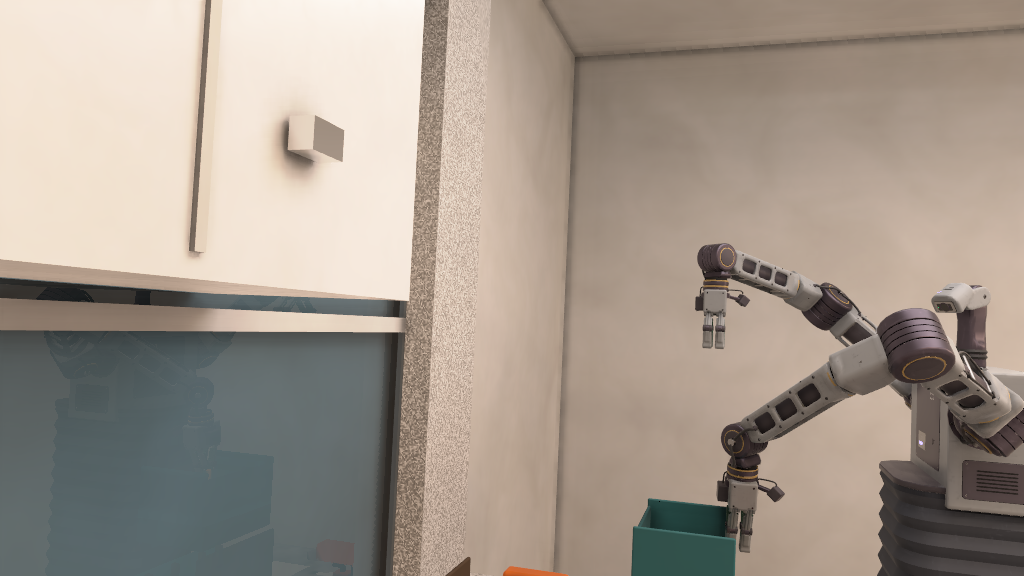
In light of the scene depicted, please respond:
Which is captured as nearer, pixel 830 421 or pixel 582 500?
pixel 830 421

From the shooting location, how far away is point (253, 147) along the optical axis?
603 millimetres

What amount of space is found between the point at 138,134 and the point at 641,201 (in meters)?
2.718

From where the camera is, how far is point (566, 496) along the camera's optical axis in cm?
309.2

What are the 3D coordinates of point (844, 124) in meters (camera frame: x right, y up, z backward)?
(1.297, 0.638, -2.863)

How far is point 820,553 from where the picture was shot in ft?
9.173

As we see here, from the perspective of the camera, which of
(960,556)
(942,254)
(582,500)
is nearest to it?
(960,556)

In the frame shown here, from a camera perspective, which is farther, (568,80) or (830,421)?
(568,80)

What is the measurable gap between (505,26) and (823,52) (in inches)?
55.62

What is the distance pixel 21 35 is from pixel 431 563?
133.9 centimetres

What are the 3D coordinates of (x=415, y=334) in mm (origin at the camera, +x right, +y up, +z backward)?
(-199, -96, -1512)

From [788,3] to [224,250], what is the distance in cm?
254.2

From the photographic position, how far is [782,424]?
4.727 feet

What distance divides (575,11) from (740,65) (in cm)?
75.0

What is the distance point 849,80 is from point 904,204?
1.735 ft

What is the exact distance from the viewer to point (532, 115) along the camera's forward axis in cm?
257.7

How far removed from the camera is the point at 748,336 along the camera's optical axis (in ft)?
9.576

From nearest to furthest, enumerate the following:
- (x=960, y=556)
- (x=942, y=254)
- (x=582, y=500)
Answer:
(x=960, y=556) < (x=942, y=254) < (x=582, y=500)

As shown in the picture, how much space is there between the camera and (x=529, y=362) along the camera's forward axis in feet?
8.642

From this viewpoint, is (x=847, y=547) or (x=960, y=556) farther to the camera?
(x=847, y=547)

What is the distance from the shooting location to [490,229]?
2.177 meters

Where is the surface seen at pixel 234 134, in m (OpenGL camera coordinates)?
(-0.219, 0.121, -0.580)

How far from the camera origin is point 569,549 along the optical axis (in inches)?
121.05
